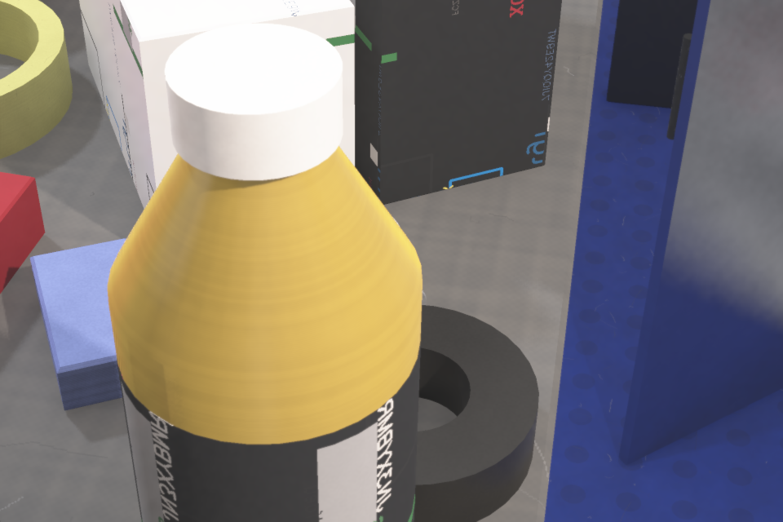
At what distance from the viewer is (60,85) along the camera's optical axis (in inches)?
19.09

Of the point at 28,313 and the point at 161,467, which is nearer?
the point at 161,467

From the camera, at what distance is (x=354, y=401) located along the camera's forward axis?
0.24 meters

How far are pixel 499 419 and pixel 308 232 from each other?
0.13m

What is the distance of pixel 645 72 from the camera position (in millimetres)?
1995

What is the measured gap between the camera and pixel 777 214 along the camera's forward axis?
134.5 centimetres

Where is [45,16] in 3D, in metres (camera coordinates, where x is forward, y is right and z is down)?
(0.500, -0.129, -0.091)

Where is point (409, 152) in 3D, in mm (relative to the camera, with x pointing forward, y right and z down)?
(442, 6, -35)

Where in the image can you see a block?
(79, 321)

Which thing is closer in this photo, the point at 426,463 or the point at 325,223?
the point at 325,223

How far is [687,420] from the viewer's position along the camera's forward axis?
147.7 centimetres

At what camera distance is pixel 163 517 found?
26.8 centimetres

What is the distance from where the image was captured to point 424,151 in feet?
1.46

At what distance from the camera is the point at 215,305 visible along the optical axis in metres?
0.23

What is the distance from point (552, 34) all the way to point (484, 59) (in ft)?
0.08

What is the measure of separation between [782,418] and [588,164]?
527 mm

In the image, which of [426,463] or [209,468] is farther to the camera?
[426,463]

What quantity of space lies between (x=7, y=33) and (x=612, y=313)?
1226mm
